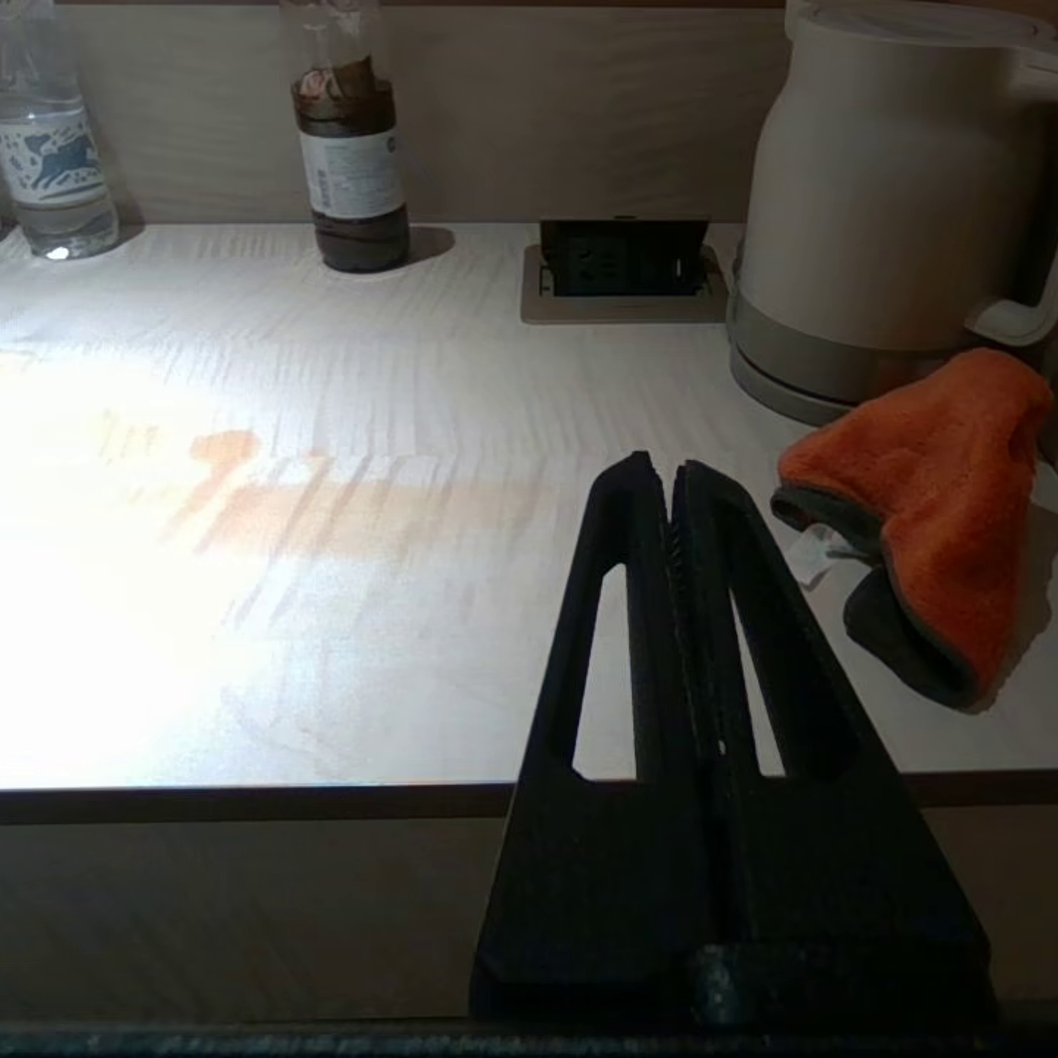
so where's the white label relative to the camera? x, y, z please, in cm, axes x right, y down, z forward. (-16.2, -23.4, 61.0)
